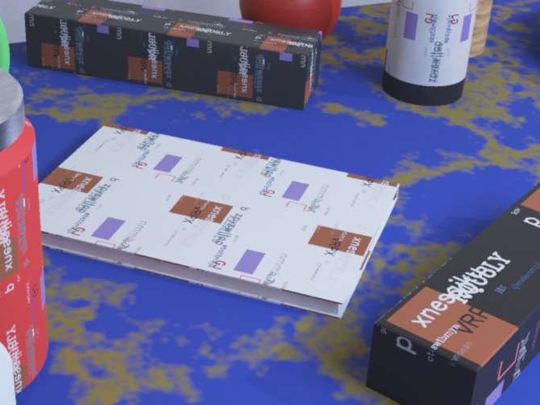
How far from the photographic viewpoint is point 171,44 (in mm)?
701

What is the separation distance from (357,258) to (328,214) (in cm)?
4.3

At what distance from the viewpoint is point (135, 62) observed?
0.714 m

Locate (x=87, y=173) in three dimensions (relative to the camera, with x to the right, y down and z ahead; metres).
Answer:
(-0.103, -0.017, 0.592)

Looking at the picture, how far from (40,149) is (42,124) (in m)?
0.035

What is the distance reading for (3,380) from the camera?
12.03 inches

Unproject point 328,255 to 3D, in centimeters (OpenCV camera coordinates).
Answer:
(3.0, 2.7, 53.3)

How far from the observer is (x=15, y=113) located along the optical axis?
0.390m

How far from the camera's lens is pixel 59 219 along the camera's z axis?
0.548 metres

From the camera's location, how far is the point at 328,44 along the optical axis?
0.806m

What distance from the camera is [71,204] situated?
22.12 inches

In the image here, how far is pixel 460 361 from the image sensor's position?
1.391 ft

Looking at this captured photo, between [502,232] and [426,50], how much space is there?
0.220m

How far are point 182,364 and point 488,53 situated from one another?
440mm
